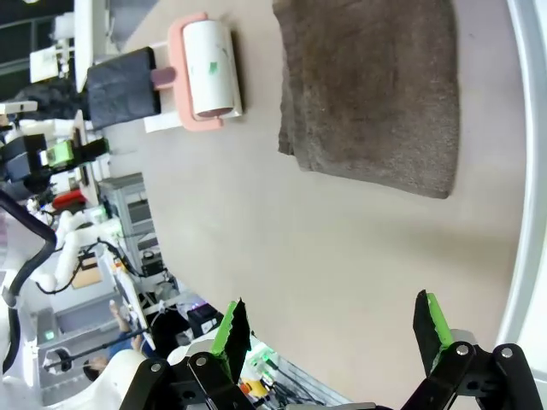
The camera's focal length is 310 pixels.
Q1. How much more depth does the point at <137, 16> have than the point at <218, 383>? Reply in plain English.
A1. Behind the point at <218, 383>, at a greater camera distance, sits the point at <137, 16>, by 2.573 metres.

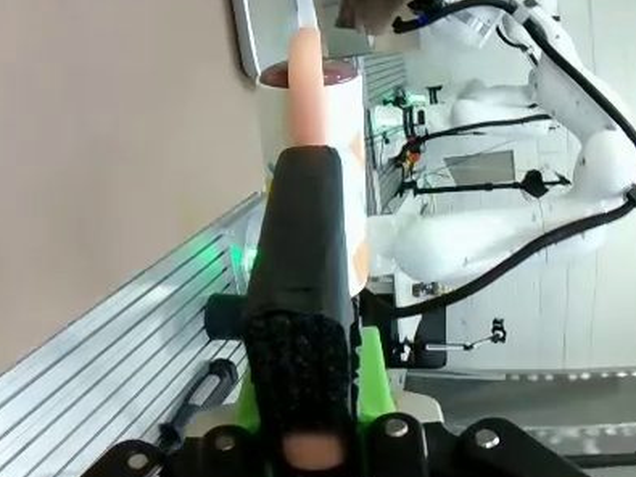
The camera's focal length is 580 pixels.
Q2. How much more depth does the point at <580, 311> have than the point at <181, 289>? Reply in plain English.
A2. Behind the point at <181, 289>, at a greater camera distance, sits the point at <580, 311>, by 3.034 metres.

